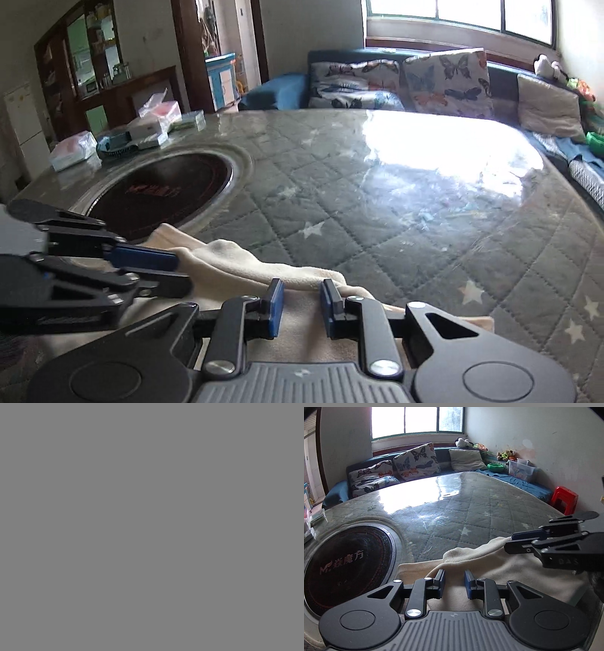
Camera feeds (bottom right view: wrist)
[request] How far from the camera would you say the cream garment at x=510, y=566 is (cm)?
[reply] about 17.1 cm
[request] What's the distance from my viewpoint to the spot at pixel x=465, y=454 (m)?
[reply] about 1.958 m
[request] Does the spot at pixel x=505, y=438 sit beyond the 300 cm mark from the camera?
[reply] no
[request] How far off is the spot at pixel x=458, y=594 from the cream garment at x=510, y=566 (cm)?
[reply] about 7.8 cm
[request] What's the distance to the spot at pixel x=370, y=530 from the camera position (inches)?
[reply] about 10.7 in
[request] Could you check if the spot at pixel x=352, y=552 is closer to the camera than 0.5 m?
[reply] yes
